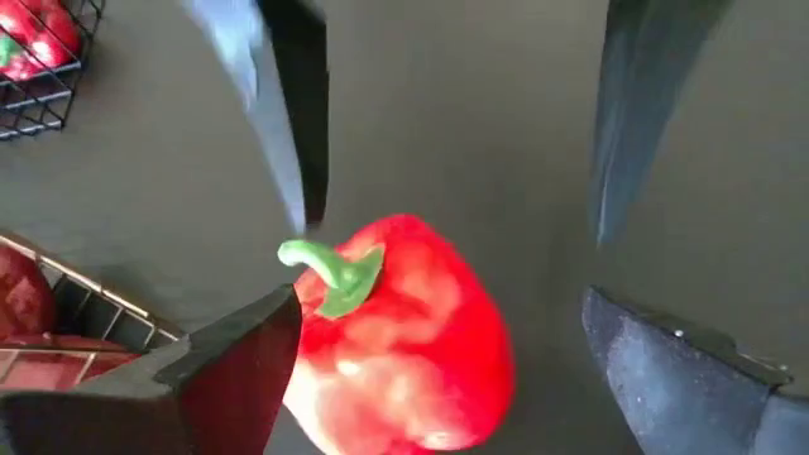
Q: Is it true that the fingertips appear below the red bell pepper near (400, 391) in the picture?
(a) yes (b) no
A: (b)
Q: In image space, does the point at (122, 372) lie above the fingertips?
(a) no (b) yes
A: (a)
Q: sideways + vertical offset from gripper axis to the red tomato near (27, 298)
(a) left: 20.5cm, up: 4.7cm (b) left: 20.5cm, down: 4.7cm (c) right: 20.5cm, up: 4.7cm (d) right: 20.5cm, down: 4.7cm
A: (b)
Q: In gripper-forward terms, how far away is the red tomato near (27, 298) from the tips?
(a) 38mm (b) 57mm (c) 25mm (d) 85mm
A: (d)
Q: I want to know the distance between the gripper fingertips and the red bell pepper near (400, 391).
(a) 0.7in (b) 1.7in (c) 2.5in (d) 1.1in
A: (d)
